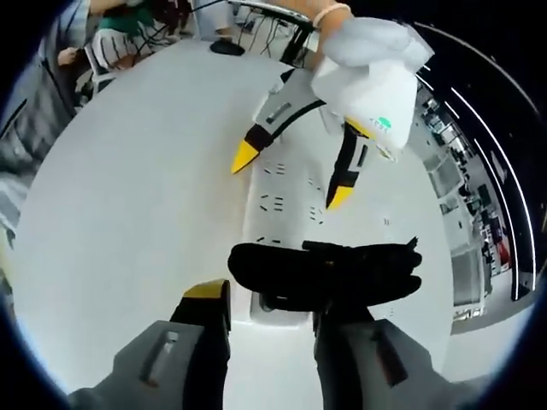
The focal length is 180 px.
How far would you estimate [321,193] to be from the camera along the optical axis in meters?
0.226

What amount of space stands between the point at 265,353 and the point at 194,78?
1.445 ft

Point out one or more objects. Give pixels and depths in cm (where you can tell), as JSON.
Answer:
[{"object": "coil", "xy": [325, 273]}, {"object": "strip", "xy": [286, 179], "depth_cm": 20.1}]

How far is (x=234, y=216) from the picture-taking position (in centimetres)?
19.0

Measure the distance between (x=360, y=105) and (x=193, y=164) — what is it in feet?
0.601

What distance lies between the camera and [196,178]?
19.0 cm

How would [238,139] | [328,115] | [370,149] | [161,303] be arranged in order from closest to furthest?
[161,303] < [370,149] < [238,139] < [328,115]

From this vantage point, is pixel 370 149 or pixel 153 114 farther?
pixel 153 114

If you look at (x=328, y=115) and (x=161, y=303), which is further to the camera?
(x=328, y=115)

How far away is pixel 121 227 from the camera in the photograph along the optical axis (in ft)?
0.436

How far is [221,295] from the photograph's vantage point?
0.087 meters

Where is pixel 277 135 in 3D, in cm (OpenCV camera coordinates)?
(0.5, -6.7, 16.8)

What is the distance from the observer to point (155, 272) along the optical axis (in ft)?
0.439

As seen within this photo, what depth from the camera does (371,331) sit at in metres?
0.055

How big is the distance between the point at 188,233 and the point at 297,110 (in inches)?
6.04

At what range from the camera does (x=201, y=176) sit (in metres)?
0.193

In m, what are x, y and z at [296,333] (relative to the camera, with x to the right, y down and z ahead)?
(0.026, 0.142, 0.159)

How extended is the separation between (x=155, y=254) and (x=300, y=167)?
19.1 cm
